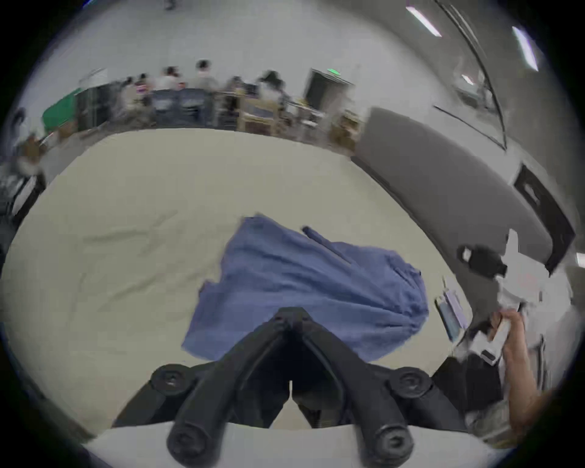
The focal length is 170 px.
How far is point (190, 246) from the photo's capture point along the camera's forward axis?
336 mm

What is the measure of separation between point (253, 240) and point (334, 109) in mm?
7259

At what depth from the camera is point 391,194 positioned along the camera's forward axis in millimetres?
1010

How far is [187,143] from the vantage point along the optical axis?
0.763 m

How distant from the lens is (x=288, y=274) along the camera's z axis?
13.62 inches

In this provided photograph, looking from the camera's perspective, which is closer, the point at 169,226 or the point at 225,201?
the point at 169,226

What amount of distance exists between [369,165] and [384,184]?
0.242 meters

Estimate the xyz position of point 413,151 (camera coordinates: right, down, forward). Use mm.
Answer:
(744, -513, 813)

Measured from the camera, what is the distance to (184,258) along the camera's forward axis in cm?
31.2

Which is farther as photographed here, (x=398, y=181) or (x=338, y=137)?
(x=338, y=137)

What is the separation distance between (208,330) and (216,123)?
3.677 metres

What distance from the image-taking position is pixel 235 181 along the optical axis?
57.2 cm

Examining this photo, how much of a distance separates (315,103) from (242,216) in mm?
6619

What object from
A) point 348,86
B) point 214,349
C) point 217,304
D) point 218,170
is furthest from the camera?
point 348,86

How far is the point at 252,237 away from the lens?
39.2 centimetres

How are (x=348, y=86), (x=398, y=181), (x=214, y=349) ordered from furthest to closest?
1. (x=348, y=86)
2. (x=398, y=181)
3. (x=214, y=349)

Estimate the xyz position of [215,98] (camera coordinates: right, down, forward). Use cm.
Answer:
(-123.4, -218.6, 203.2)

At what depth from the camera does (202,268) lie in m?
0.311

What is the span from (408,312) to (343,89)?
7364 mm

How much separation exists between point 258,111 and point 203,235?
2.639 metres

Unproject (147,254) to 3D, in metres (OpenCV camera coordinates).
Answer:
(-0.310, 0.041, 0.283)

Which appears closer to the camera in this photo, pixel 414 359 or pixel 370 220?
pixel 414 359

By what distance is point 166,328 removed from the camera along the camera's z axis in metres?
0.207
